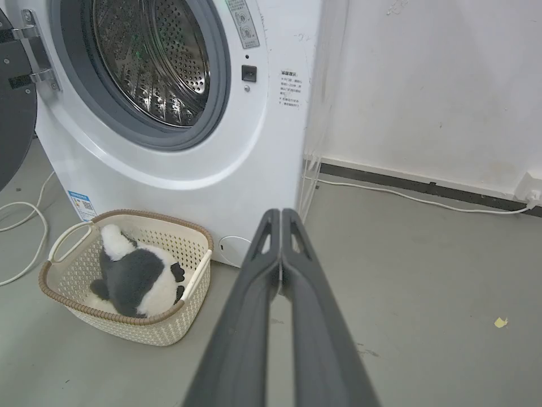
- the camera and pixel x=397, y=141 less than 2000 millimeters apart? (yes/no)
- Yes
- Tell me how far into the scene pixel x=27, y=207 sits, measured from the camera. (Unit: millimeters) No need to be exact.
- ~858 millimeters
- What's the camera depth reading for pixel x=117, y=170 in millimeters? No need to be exact.
- ~596 millimeters
- Could you estimate how far pixel x=191, y=115 is from the camera in millimeters? No need to be exact.
- ~534 millimeters
- What's the distance from my viewpoint to pixel x=146, y=262 in millimeters? No need to be exact.
- ~563 millimeters
